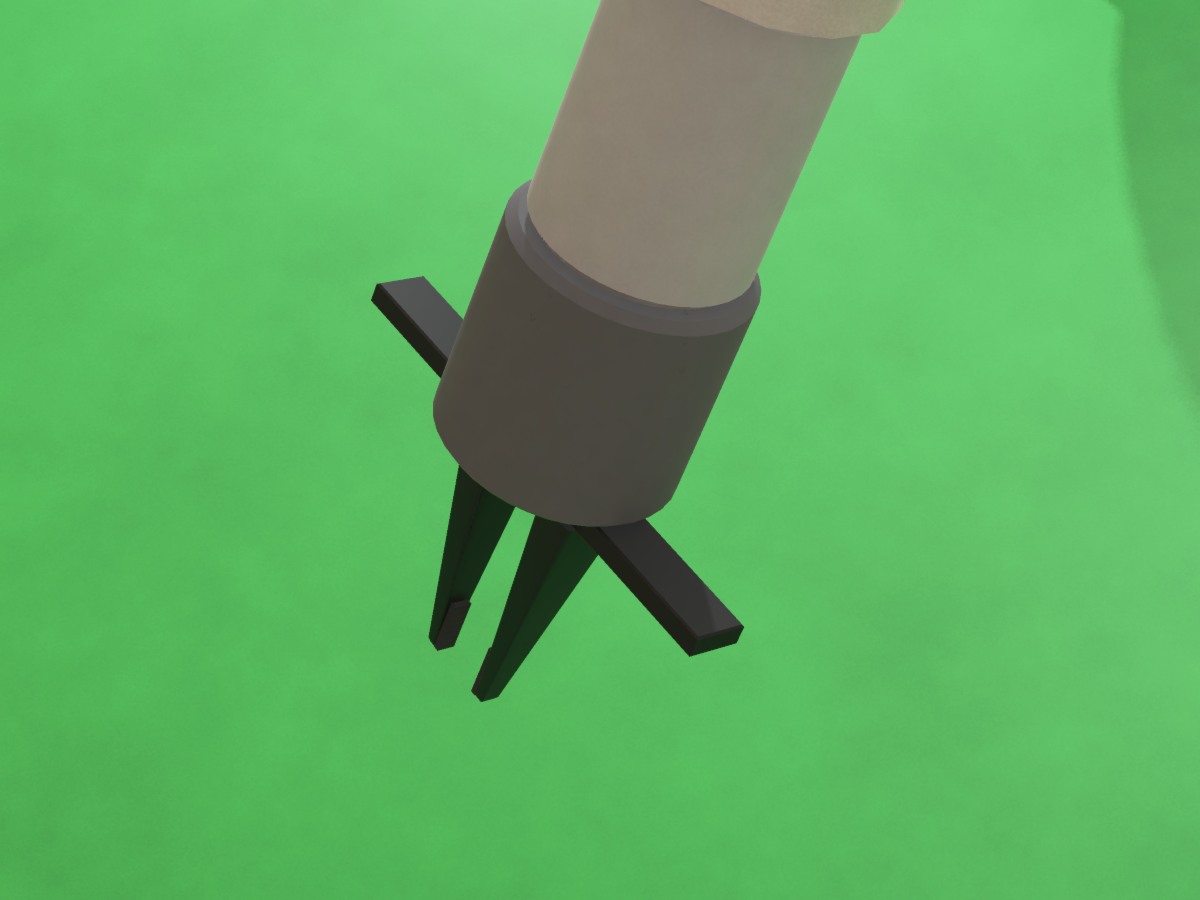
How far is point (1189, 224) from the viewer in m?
1.00

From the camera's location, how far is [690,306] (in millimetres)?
642

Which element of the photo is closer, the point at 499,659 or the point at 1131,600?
the point at 499,659

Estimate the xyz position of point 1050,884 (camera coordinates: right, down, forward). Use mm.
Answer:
(128, 124, 867)

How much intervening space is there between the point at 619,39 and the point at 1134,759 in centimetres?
35.9

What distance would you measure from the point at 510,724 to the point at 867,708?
10.5 centimetres

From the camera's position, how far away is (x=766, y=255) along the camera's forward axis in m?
0.99

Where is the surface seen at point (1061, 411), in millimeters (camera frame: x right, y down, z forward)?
(146, -12, 960)

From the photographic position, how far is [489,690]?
724 mm

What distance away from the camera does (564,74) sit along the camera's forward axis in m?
1.03

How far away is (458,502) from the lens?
2.342 ft

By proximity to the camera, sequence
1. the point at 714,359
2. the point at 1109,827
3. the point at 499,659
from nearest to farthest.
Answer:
the point at 714,359 → the point at 499,659 → the point at 1109,827

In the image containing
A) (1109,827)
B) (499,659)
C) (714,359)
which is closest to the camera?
(714,359)

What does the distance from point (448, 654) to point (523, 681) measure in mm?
24

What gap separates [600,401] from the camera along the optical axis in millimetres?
650

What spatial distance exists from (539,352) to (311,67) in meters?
0.41

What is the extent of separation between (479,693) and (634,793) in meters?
0.16

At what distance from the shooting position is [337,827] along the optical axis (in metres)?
0.87

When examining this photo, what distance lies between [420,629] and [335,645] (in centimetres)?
2.6

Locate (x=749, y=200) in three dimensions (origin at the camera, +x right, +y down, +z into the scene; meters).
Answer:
(0.031, -0.052, 0.628)

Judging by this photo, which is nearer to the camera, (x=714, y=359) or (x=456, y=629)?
(x=714, y=359)

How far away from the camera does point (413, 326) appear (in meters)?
0.71
